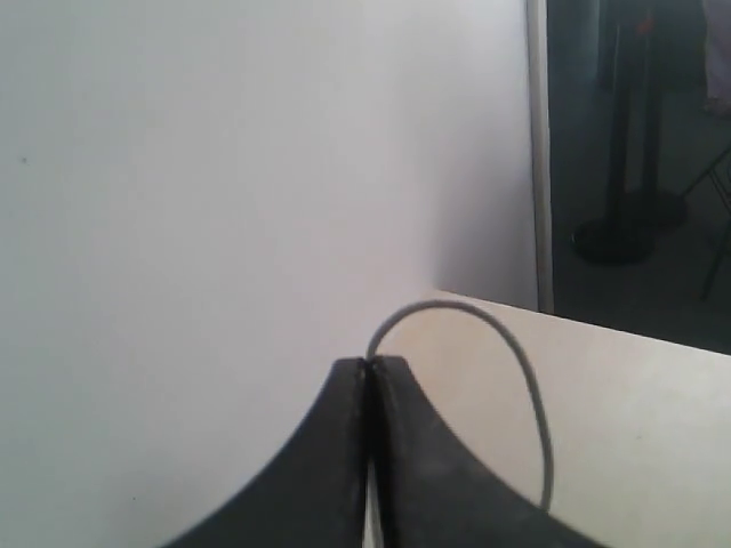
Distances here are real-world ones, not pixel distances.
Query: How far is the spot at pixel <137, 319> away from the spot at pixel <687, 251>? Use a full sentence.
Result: The segment joining the spot at pixel <137, 319> and the spot at pixel <687, 251> has a length of 258.9 centimetres.
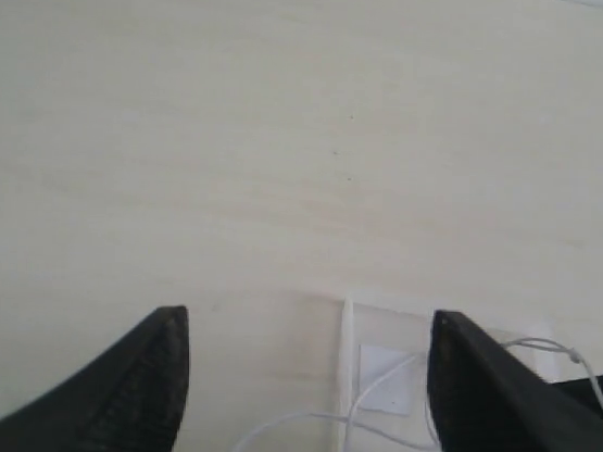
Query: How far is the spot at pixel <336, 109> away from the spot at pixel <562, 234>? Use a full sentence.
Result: The segment joining the spot at pixel <336, 109> and the spot at pixel <562, 234> has a length of 17.2 centimetres.
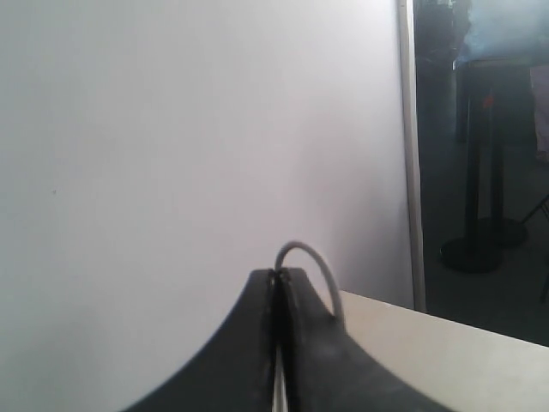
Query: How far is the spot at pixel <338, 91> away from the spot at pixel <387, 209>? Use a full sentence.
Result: The segment joining the spot at pixel <338, 91> and the spot at pixel <387, 209> has a length of 53.0 centimetres.
